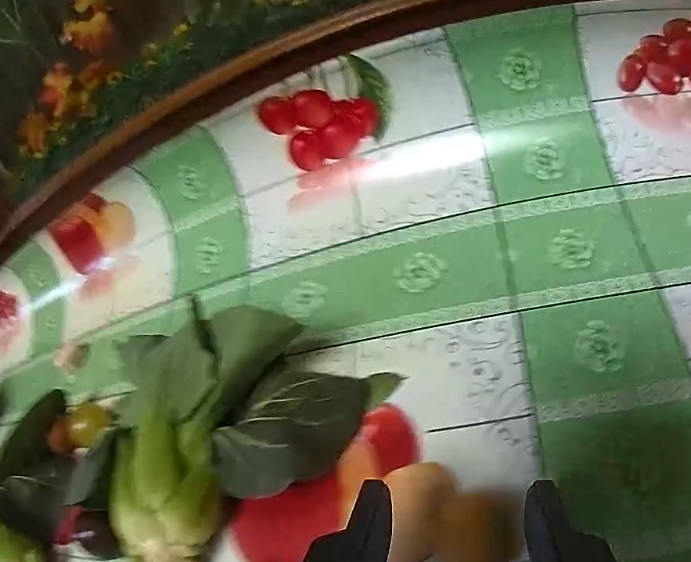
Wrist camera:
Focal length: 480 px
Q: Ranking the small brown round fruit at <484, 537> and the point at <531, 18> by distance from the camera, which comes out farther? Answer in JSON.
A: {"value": "point at <531, 18>"}
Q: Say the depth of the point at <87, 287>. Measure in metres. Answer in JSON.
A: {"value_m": 0.338}
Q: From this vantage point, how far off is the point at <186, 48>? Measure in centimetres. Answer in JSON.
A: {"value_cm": 95.9}
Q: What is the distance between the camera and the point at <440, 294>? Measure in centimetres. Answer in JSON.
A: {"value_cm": 20.2}
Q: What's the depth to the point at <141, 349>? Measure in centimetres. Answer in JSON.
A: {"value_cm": 20.2}
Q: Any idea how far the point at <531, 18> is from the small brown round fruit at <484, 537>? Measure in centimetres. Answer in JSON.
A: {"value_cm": 21.7}
